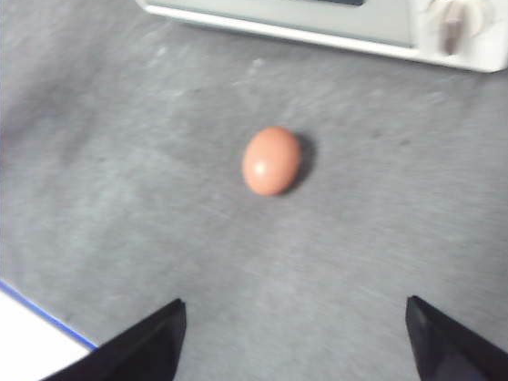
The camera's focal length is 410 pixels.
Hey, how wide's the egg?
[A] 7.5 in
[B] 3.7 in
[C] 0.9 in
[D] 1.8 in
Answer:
D
